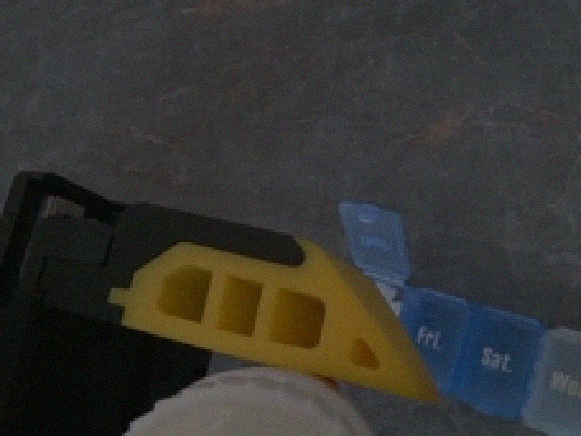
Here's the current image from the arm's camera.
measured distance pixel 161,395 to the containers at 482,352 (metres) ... 0.15
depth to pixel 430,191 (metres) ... 0.32
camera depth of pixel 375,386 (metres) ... 0.13
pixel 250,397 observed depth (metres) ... 0.09
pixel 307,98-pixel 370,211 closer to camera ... pixel 370,211
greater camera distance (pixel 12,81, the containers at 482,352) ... pixel 12,81
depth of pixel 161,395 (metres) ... 0.18
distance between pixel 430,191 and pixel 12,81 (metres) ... 0.34
